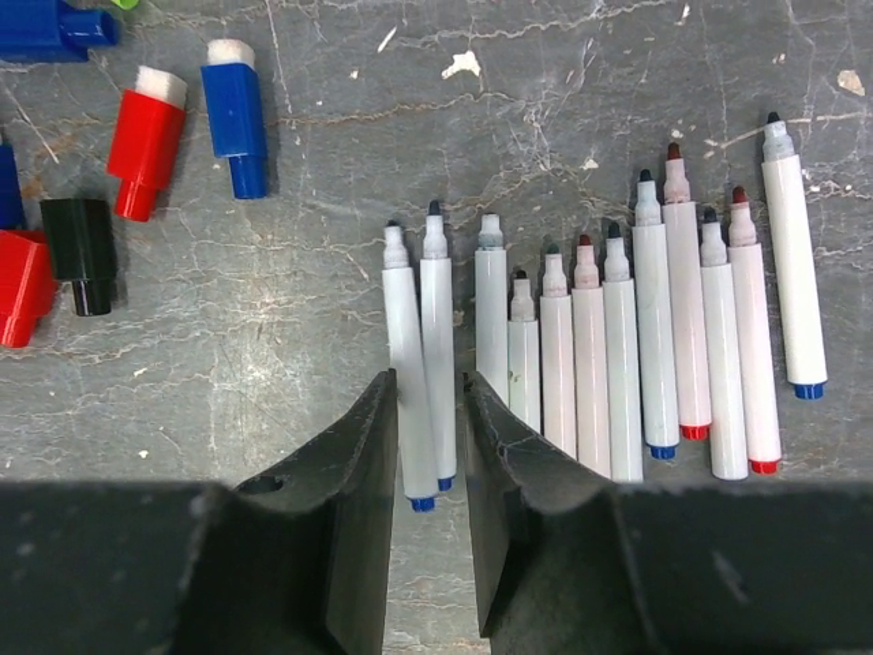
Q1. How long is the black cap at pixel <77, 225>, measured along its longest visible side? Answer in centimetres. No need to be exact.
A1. 3 cm.

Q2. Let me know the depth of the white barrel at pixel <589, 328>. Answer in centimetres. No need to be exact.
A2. 15 cm.

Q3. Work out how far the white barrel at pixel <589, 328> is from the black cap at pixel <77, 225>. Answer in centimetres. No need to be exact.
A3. 15 cm.

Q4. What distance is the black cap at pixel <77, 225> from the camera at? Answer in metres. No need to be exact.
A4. 0.15 m.

